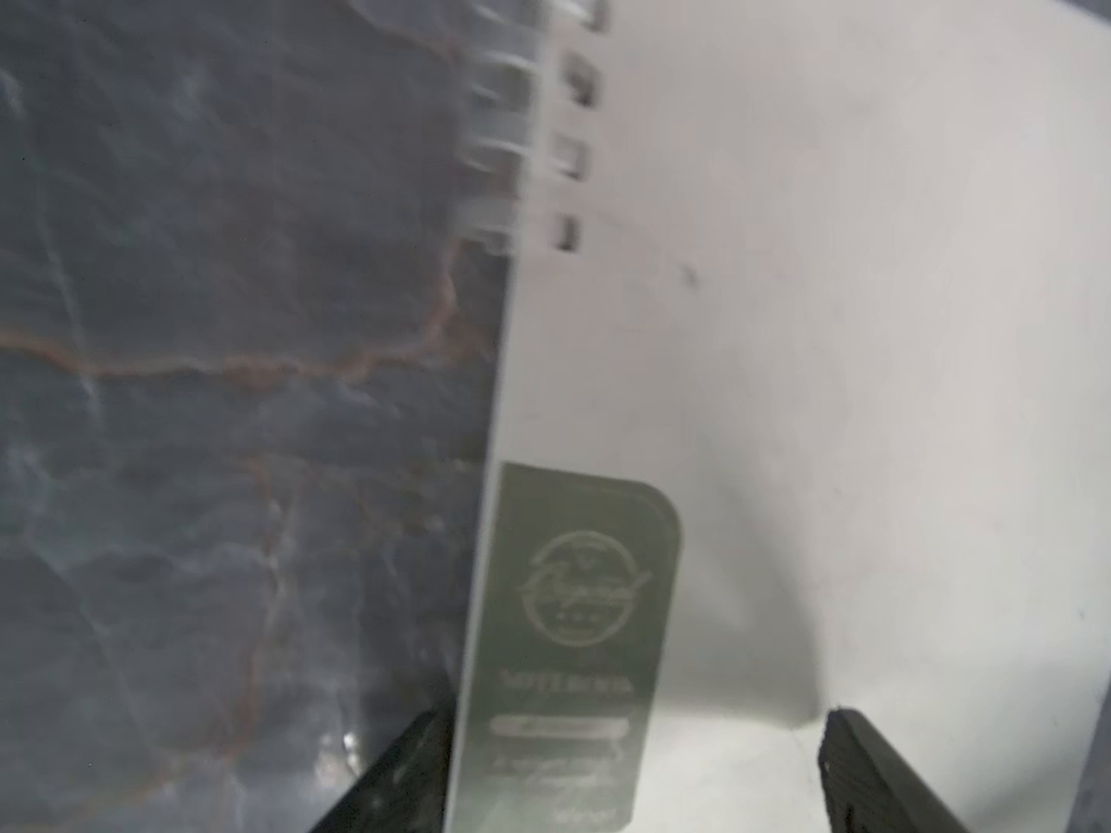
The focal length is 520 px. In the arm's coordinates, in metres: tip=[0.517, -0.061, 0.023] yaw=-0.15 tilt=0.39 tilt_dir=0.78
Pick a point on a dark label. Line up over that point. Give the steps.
Dark label: pixel (578, 646)
Spot straight below the gripper: (620, 721)
Error right in the picture ≈ -0.007 m
Error up in the picture ≈ 0.016 m
Picture right, in the arm's axes = (cos(yaw), sin(yaw)) = (cos(-0.15), sin(-0.15)) = (0.989, -0.149)
Picture up, in the arm's axes = (-sin(yaw), cos(yaw)) = (0.149, 0.989)
Move = error right × picture right + error up × picture up = -0.007 × (0.989, -0.149) + 0.016 × (0.149, 0.989) = (-0.005, 0.017) m
New position = tip + move = (0.517, -0.061) + (-0.005, 0.017) = (0.512, -0.044) m
Length of the move = √((-0.005)² + 0.017²) = 0.018 m
Lined up before moving (within 0.02 m)? 0.018 < 0.02, so yes
